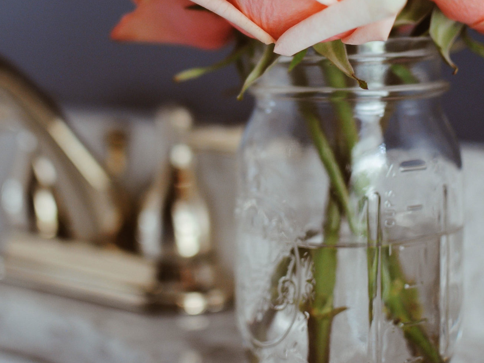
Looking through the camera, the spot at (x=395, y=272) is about 399 mm away.
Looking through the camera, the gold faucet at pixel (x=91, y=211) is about 601 mm away.
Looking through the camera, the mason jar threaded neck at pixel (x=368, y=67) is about 396 mm away.
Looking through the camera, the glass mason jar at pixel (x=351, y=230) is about 395 mm away.
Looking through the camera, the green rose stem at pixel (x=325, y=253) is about 396 mm away.
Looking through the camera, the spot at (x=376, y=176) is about 396 mm away.
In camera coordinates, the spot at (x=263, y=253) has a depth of 418 mm.
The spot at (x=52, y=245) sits 609 mm from the camera.
